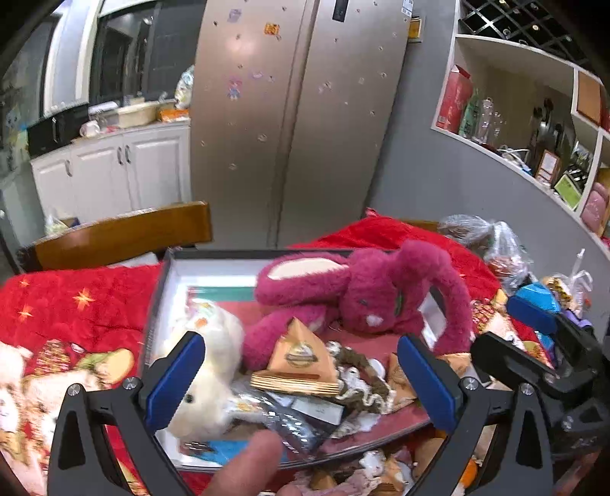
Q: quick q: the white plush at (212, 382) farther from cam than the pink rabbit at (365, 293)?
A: nope
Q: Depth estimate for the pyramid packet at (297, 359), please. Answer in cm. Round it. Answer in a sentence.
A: Looking through the camera, the pyramid packet at (297, 359) is about 15cm away.
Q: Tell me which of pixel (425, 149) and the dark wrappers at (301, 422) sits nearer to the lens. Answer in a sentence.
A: Between pixel (425, 149) and the dark wrappers at (301, 422), the one that comes first in depth is the dark wrappers at (301, 422).
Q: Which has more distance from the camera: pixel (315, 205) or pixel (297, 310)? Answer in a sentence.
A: In this photo, of pixel (297, 310) and pixel (315, 205), the more distant one is pixel (315, 205).
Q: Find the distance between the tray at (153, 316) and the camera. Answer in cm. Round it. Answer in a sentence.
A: The range from the camera to the tray at (153, 316) is 17cm.
